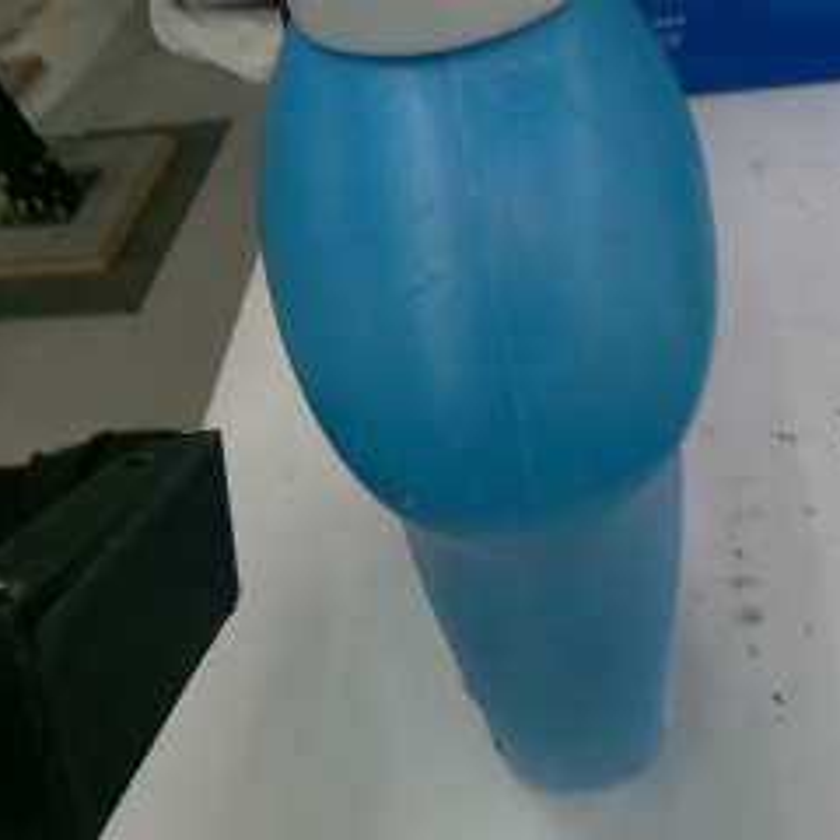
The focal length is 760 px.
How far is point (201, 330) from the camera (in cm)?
130.9
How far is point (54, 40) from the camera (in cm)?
211.8
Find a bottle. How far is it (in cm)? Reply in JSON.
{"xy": [491, 236], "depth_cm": 7.0}
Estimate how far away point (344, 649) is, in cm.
22.2
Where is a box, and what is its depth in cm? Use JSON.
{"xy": [736, 43], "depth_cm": 34.4}
